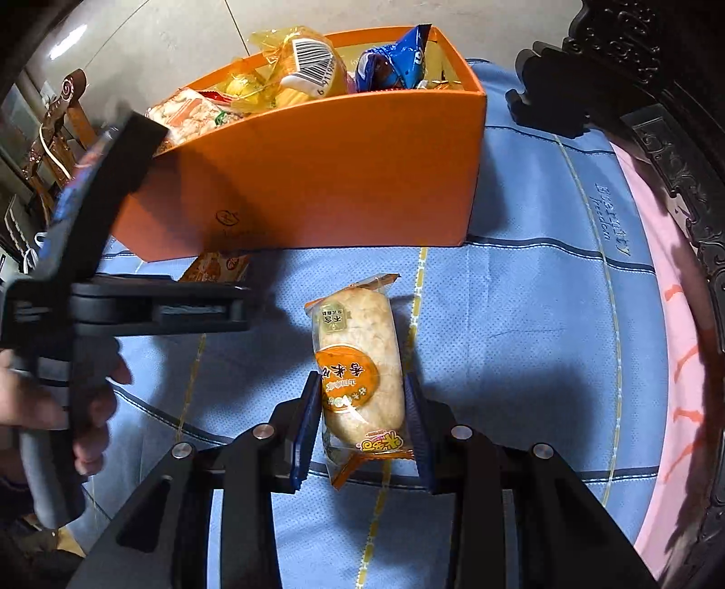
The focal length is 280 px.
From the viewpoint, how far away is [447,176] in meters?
0.13

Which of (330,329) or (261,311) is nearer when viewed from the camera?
(330,329)

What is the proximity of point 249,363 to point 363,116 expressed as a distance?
163 mm

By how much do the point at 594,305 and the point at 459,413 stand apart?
0.13 meters

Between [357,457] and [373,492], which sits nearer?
[357,457]

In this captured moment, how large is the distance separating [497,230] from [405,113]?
0.12m

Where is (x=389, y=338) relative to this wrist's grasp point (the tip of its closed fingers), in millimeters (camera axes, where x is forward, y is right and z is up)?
(-11, 10, 24)

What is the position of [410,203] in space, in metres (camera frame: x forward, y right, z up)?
(0.148, 0.026, 0.059)

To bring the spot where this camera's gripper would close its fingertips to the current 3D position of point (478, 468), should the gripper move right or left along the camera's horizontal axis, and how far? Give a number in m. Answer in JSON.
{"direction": "right", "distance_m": 0.029}

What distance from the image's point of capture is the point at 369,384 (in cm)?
10.4

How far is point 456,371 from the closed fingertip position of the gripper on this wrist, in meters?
0.06

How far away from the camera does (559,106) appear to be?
192mm

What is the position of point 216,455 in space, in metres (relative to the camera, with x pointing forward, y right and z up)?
(0.067, -0.044, -0.044)

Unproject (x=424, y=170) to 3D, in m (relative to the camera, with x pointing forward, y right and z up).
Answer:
(0.125, 0.030, 0.068)

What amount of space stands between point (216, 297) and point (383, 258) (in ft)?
0.38

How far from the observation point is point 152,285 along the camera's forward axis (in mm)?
87

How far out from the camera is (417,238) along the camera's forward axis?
0.18 meters

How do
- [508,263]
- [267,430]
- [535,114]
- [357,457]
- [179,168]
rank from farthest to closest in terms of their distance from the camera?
1. [535,114]
2. [508,263]
3. [179,168]
4. [357,457]
5. [267,430]

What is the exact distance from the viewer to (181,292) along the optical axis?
0.325 ft

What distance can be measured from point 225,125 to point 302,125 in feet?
0.13

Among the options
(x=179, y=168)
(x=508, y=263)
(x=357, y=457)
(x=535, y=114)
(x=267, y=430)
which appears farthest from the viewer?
(x=535, y=114)

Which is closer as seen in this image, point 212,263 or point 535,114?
point 212,263

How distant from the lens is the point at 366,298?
0.12 meters

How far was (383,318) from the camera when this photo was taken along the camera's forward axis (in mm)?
121

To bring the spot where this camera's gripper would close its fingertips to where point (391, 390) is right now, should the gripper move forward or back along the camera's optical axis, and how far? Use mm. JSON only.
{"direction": "back", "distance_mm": 24}

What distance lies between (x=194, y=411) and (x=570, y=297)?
0.28 meters

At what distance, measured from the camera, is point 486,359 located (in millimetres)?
153
